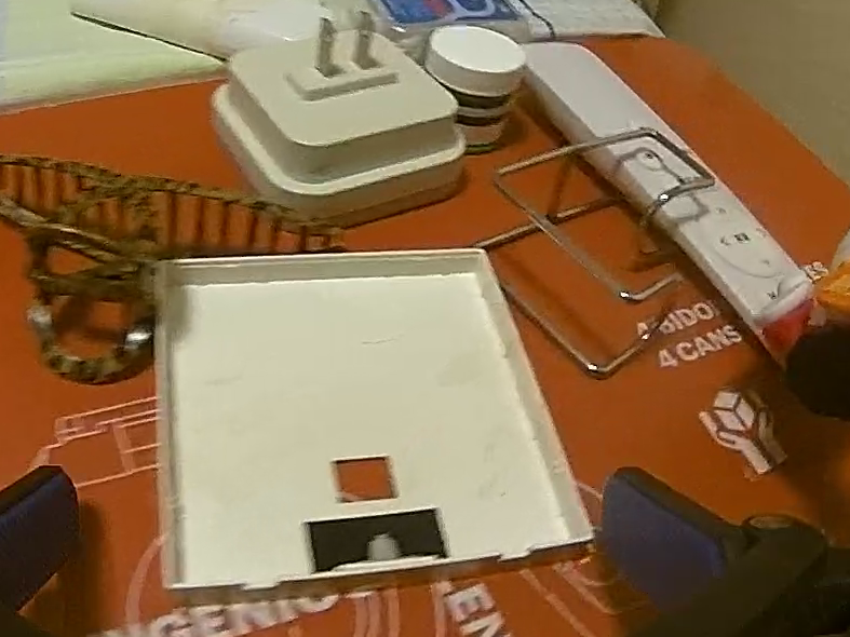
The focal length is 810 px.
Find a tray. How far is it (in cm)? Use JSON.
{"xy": [353, 418], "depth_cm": 17.9}
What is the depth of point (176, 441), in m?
0.17
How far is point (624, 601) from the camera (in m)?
0.15
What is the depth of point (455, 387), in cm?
18.9
